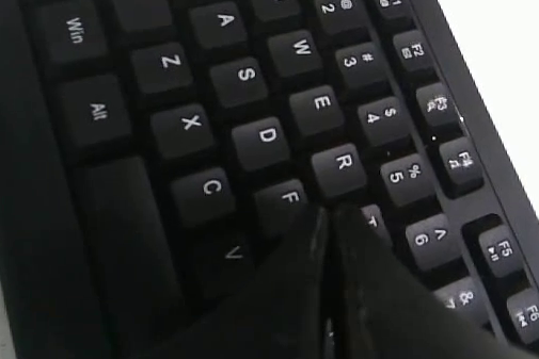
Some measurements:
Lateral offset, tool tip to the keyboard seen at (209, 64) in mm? 33 to the left
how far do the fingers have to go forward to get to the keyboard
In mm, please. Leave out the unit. 48
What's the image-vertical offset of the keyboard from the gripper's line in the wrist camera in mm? 36 up
